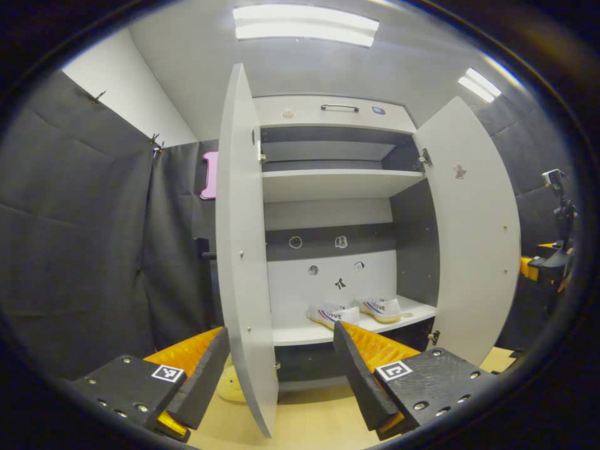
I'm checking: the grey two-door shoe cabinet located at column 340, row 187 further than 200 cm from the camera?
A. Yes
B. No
B. No
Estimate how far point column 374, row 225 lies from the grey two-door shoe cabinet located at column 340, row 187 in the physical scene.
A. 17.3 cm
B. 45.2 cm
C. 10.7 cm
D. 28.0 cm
D. 28.0 cm
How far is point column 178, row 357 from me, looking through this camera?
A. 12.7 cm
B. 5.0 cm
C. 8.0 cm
C. 8.0 cm
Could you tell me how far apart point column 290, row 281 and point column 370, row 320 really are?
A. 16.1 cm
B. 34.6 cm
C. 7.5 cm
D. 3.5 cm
B. 34.6 cm
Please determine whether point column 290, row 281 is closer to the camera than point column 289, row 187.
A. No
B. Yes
A. No
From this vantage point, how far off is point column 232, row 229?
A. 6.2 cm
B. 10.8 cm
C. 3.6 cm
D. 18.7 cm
D. 18.7 cm
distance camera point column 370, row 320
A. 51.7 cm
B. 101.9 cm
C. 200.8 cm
A. 51.7 cm
